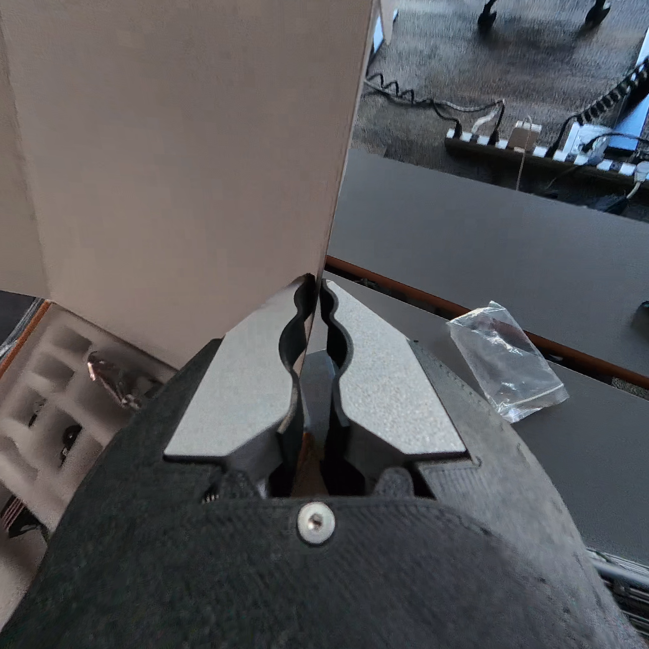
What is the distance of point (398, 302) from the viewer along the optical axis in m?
0.35

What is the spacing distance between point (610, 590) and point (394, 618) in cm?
30.5

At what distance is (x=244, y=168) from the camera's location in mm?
164

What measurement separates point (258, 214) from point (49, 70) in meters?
0.17

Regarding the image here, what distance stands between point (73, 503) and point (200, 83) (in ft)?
0.62

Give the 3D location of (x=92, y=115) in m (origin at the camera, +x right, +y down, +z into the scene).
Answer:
(-0.150, -0.136, 0.190)

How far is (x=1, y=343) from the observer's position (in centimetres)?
46.2

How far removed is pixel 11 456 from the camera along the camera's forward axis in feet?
1.10

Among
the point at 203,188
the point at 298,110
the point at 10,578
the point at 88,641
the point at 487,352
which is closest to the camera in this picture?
the point at 88,641

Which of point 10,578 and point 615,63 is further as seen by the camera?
point 615,63

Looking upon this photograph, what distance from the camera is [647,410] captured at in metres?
0.28

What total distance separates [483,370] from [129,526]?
321mm

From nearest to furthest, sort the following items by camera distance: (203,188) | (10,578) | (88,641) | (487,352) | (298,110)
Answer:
(88,641), (298,110), (203,188), (487,352), (10,578)

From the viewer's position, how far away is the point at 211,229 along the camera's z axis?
190 mm

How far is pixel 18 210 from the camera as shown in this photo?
251 mm

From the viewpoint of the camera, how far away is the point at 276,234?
0.565ft

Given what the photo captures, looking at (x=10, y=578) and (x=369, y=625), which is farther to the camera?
(x=10, y=578)

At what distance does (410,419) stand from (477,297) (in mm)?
306

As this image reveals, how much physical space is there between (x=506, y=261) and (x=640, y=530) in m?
0.26

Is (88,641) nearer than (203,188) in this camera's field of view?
Yes

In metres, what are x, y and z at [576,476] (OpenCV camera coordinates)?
(0.221, 0.131, 0.281)

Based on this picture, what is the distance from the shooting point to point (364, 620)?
43 mm

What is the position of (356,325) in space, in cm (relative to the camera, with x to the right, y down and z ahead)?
(1.1, 0.0, 10.2)
